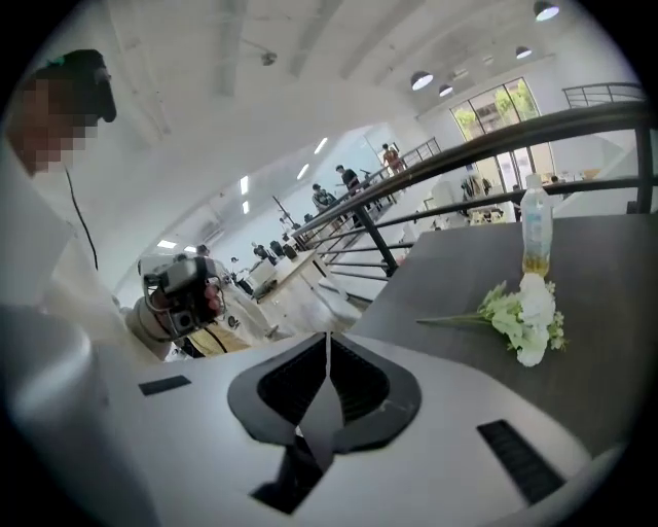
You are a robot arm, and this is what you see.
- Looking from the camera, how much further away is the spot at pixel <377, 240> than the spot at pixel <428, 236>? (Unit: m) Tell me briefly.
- 0.47 m farther.
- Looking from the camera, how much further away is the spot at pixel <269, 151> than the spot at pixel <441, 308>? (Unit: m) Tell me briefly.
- 1.85 m farther.
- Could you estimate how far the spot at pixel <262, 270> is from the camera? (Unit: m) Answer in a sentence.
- It's 1.98 m away.
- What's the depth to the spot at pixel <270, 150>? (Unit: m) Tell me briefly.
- Looks like 2.17 m.
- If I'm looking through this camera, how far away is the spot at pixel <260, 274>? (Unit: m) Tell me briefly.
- Roughly 1.94 m from the viewpoint.
